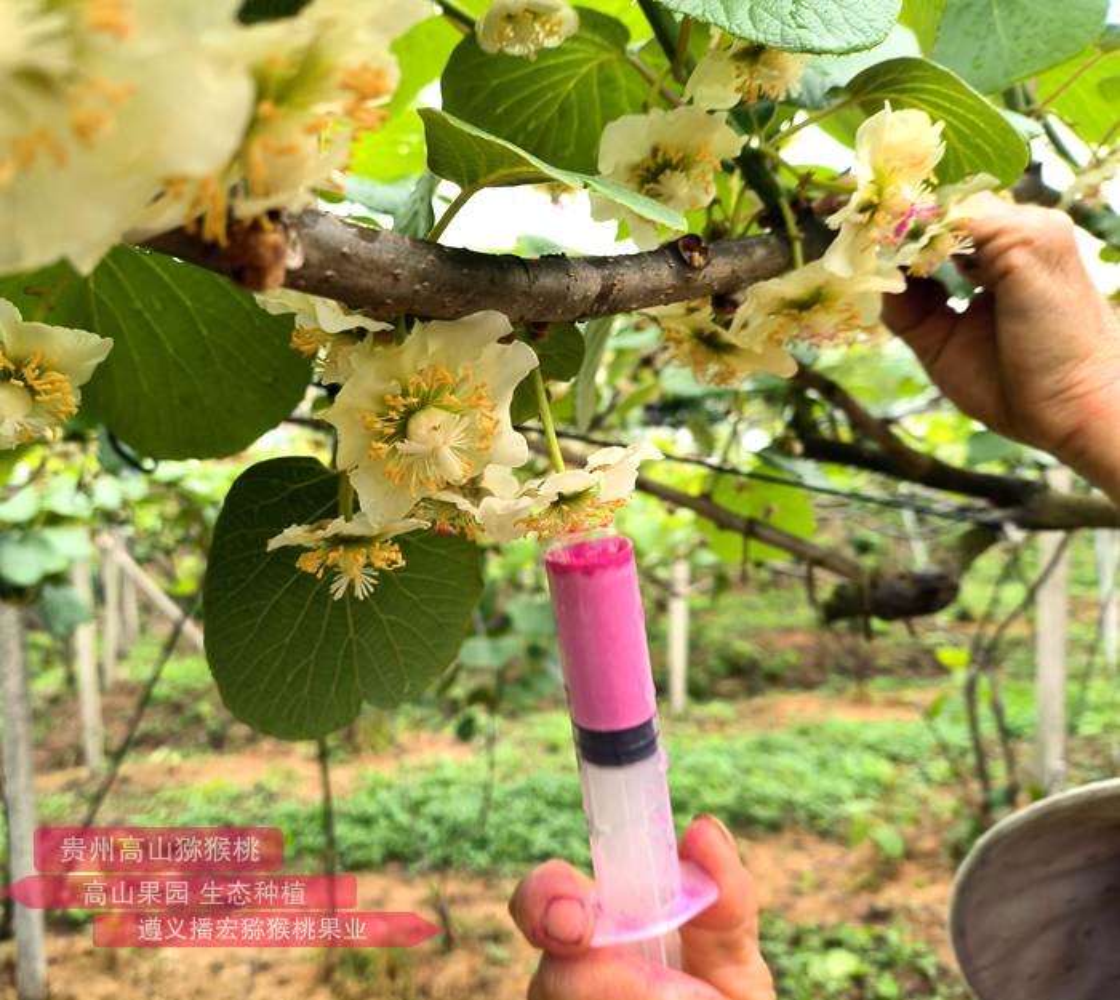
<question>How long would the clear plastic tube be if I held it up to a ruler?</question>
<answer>About 10.6cm.</answer>
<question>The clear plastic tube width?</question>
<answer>About 2.0cm.</answer>
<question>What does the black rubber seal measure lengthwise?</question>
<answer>About 1.9cm.</answer>
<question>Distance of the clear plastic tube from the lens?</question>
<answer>About 37.6cm.</answer>
